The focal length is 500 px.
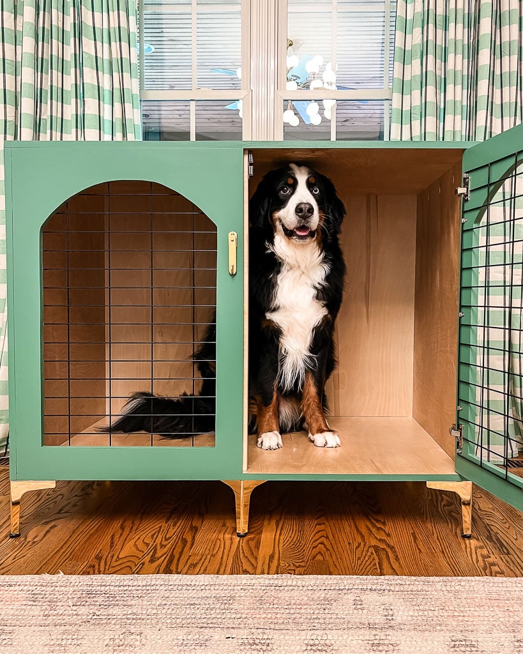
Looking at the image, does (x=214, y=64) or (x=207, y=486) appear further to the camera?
(x=214, y=64)

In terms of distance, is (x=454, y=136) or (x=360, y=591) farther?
(x=454, y=136)

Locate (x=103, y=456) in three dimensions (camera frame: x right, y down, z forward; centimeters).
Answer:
(-43, 35, 136)

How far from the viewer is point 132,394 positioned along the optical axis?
72.4 inches

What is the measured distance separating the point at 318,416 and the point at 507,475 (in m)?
0.67

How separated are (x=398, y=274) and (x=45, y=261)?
131cm

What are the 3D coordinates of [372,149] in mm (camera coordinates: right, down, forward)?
(303, -485, 1363)

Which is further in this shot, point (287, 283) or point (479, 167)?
point (287, 283)

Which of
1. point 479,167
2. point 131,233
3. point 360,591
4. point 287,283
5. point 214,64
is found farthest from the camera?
point 214,64

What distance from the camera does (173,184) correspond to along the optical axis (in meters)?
1.34

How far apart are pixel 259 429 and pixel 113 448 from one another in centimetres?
50

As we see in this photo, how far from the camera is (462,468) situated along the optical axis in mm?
1352

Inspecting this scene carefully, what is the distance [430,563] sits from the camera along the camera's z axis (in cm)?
121

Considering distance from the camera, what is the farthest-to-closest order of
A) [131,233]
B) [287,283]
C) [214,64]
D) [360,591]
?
[214,64]
[131,233]
[287,283]
[360,591]

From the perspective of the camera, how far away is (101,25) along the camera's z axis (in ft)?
6.97

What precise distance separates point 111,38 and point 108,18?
8 centimetres

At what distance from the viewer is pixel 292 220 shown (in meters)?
1.55

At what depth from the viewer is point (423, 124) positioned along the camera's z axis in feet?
7.04

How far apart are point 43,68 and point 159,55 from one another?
538 mm

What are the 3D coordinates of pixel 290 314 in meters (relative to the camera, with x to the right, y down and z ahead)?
(0.09, -0.04, 1.63)

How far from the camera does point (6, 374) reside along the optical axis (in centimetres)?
209

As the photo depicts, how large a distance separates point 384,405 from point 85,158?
1419 mm

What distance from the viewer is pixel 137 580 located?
3.63 feet
